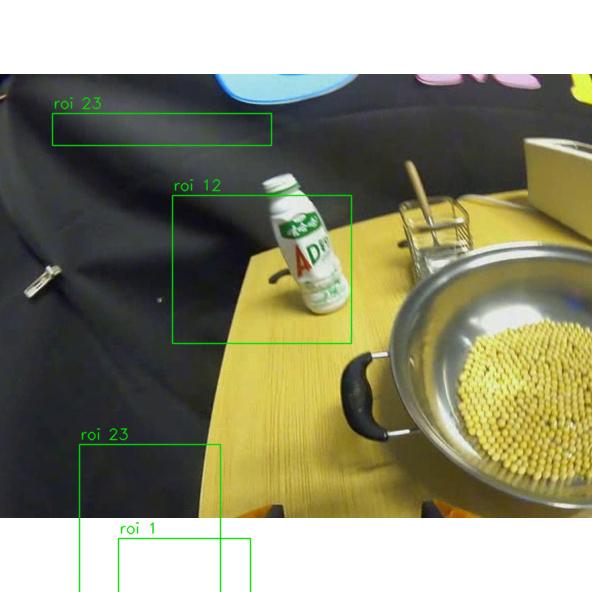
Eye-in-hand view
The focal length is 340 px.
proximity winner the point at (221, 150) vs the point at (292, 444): the point at (292, 444)
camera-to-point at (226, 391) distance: 13.4 inches
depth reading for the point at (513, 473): 5.9 inches
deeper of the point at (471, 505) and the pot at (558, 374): the pot at (558, 374)
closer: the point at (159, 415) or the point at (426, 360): the point at (426, 360)
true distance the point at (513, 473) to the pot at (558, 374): 4.4 inches
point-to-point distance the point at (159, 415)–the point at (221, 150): 25.1 inches
